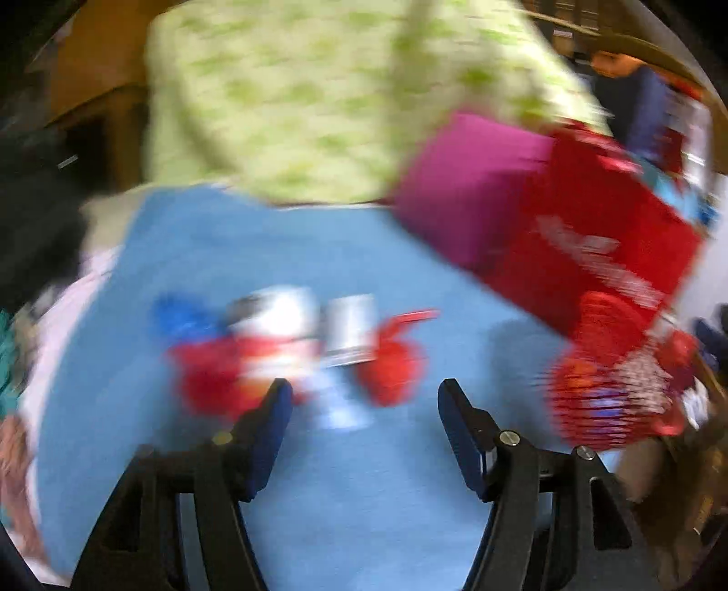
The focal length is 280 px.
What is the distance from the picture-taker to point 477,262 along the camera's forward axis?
0.504m

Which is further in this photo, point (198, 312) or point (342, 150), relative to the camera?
point (342, 150)

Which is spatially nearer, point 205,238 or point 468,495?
point 468,495

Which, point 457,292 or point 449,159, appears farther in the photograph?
point 449,159

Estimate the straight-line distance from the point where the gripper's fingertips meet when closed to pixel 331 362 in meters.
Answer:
0.177

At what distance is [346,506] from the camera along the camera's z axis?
0.671ft

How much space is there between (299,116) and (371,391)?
2.926ft

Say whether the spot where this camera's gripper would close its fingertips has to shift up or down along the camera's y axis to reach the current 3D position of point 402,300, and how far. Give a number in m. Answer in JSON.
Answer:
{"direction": "up", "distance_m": 0.051}

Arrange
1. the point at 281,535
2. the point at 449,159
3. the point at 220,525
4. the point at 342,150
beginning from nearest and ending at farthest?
the point at 220,525
the point at 281,535
the point at 449,159
the point at 342,150

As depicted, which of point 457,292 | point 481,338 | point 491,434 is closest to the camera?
point 491,434

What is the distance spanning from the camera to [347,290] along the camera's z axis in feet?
1.395

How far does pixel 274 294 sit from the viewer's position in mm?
279

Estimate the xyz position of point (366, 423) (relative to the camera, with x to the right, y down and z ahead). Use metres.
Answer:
(0.004, 0.115, 0.270)

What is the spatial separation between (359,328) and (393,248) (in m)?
0.274

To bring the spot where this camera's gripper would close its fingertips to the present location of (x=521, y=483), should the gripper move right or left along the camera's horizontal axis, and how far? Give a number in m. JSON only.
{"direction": "right", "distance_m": 0.042}

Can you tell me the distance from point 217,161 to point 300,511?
940 mm

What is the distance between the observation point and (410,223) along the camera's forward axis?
2.124 ft

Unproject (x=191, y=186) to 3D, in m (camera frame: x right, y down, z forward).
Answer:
(-0.425, -0.309, 0.544)

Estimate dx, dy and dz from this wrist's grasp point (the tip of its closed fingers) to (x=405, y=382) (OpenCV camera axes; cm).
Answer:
(4.2, 3.6, 13.7)

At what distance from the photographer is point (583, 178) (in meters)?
0.267

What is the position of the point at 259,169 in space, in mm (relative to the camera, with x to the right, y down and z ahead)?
(-308, -419, 711)

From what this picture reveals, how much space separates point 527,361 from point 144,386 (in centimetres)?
52.6

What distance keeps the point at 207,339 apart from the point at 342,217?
0.485 m

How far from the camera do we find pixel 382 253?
0.530m

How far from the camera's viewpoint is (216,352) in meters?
0.242

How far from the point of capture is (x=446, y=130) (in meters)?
0.584

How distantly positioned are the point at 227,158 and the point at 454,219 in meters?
0.680
